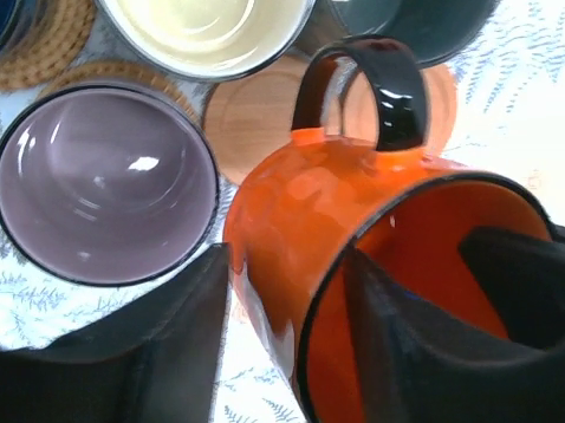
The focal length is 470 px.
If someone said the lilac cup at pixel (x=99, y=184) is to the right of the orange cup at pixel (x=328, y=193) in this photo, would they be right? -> No.
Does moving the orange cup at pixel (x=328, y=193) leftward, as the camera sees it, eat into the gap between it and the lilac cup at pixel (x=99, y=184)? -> Yes.
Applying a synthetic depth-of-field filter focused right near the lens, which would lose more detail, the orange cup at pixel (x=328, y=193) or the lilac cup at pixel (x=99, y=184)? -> The lilac cup.
